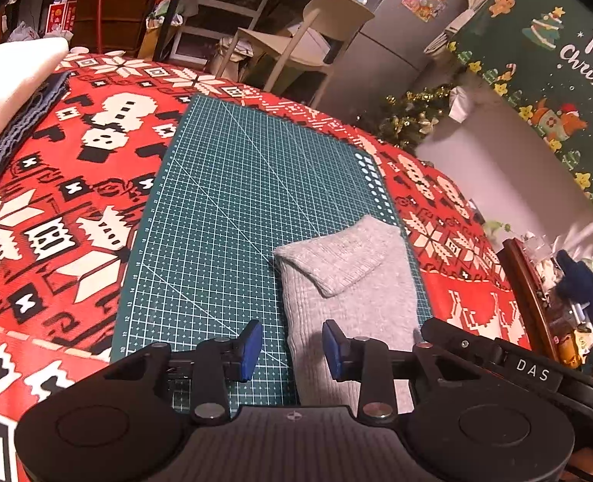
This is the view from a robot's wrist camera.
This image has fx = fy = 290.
In this photo, of the spot at pixel 401,81 and the grey knit garment @ 353,284, the more distant one is the spot at pixel 401,81.
The green cutting mat @ 218,223 appears at a camera distance of 23.1 centimeters.
The actual distance between the green cutting mat @ 218,223 and the grey knit garment @ 353,284 is close to 11.8 centimeters.
The camera is separated from the spot at pixel 424,167 by 57.5 centimeters.
Taking the spot at pixel 231,140 as the reference, the spot at pixel 485,128 is farther away by 83.0 centimeters.
